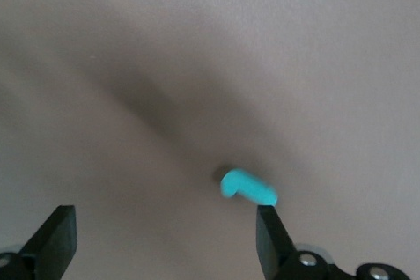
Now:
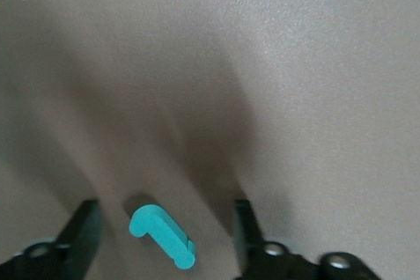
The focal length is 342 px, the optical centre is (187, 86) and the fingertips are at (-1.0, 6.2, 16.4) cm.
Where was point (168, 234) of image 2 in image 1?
[253, 187]
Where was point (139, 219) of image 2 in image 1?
[229, 183]
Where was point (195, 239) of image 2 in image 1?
[273, 182]
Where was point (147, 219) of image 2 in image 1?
[234, 181]
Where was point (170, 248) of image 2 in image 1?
[257, 196]
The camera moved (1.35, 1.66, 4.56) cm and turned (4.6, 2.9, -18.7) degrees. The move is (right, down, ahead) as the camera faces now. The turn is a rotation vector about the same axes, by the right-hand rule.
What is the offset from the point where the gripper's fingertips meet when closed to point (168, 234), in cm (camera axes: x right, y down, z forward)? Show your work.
In image 1: (253, 187)
Lens distortion: small
With the camera's turn undone = (253, 187) rotated by (-4.6, -2.9, 18.7) degrees = (196, 230)
Shift in x = 196 − 168 = 28 px
Pixels from centre = 196 − 187 = 9 px
Depth = (focal length × move right − pixels from centre × move ahead) ÷ shift = (342 × 1.35 − 9 × 4.56) ÷ 28 = (461.7 − 41.04) ÷ 28 = 420.66 ÷ 28 = 15.0 cm
Right of the camera = (x − centre x) × depth ÷ focal length = (168 − 187) × 15.0 ÷ 342 = -0.8 cm
Down from the camera = (y − centre y) × depth ÷ focal length = (234 − 86) × 15.0 ÷ 342 = 6.5 cm
From the fingertips = (right, down, depth) − fingertips = (-0.8, 6.5, 15.0) − (-1.0, 6.2, 16.4) = (0.2, 0.3, -1.4) cm
Between the fingers? yes
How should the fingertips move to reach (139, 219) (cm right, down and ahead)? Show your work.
In image 1: (229, 183)
Lens distortion: small
With the camera's turn undone = (229, 183) rotated by (-4.6, -2.9, 18.7) degrees = (174, 218)
Shift in x = 174 − 139 = 35 px
Pixels from centre = 174 − 187 = -13 px
Depth = (focal length × move right − pixels from centre × move ahead) ÷ shift = (342 × 1.35 − (-13) × 4.56) ÷ 35 = (461.7 − (-59.28)) ÷ 35 = 520.98 ÷ 35 = 14.9 cm
Right of the camera = (x − centre x) × depth ÷ focal length = (139 − 187) × 14.9 ÷ 342 = -2.1 cm
Down from the camera = (y − centre y) × depth ÷ focal length = (219 − 86) × 14.9 ÷ 342 = 5.8 cm
From the fingertips = (right, down, depth) − fingertips = (-2.1, 5.8, 14.9) − (-1.0, 6.2, 16.4) = (-1.1, -0.4, -1.5) cm
Between the fingers? yes
